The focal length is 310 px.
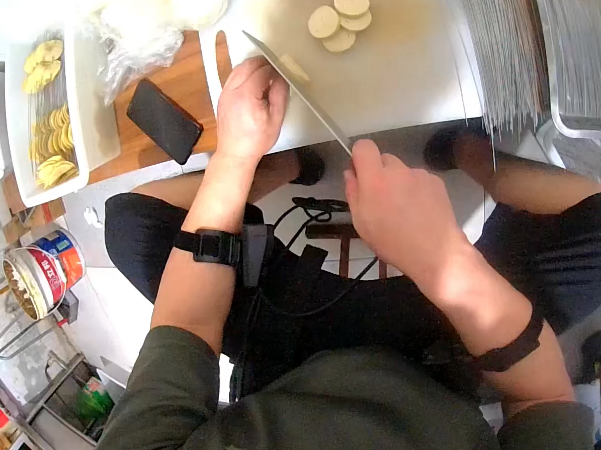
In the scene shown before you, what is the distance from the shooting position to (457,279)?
0.742 ft

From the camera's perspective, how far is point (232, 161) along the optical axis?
1.072 feet

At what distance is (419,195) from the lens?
0.786 feet

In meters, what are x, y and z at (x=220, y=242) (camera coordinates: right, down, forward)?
(-0.086, 0.019, 0.324)

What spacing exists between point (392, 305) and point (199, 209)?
24.4 centimetres

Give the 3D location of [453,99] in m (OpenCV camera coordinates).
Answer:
(0.189, -0.158, 0.329)

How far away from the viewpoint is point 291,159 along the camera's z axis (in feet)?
2.062

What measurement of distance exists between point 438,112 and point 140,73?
0.466 metres

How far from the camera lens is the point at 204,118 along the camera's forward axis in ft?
1.429

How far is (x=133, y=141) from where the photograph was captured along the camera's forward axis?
1.565 feet

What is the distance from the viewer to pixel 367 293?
0.352m

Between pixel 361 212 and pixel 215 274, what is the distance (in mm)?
170

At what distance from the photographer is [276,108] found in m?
0.327

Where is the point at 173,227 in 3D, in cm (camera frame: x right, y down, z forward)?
(-15.2, 0.4, 34.5)

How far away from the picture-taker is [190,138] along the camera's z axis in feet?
1.460

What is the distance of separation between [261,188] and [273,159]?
61 millimetres
